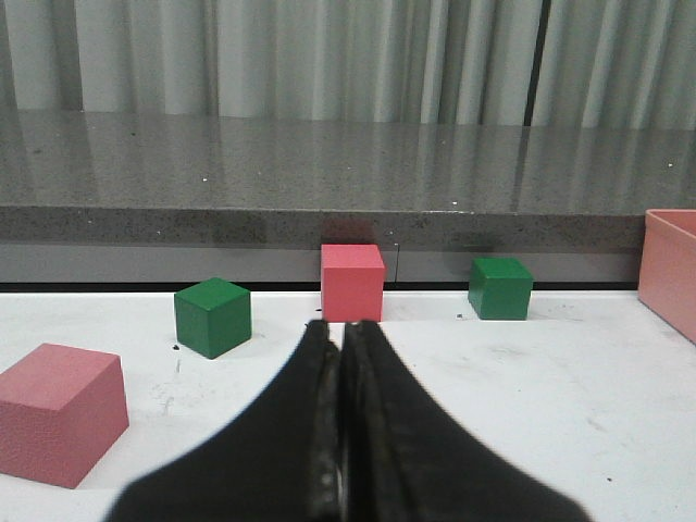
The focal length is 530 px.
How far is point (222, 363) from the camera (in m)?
0.457
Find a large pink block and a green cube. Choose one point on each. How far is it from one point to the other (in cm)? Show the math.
Large pink block: at (54, 409), depth ~ 30.9 cm
Green cube: at (500, 287), depth ~ 53.6 cm
Gap across the image ~ 32.4 cm
Depth gap = 53.6 - 30.9 = 22.7 cm
Straight-line distance = sqrt(gap across the image**2 + depth gap**2) = sqrt(32.4**2 + 22.7**2) = 39.6 cm
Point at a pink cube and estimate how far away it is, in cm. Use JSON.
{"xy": [350, 281], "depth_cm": 51.4}
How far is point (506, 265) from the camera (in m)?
0.558
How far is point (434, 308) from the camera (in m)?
0.566
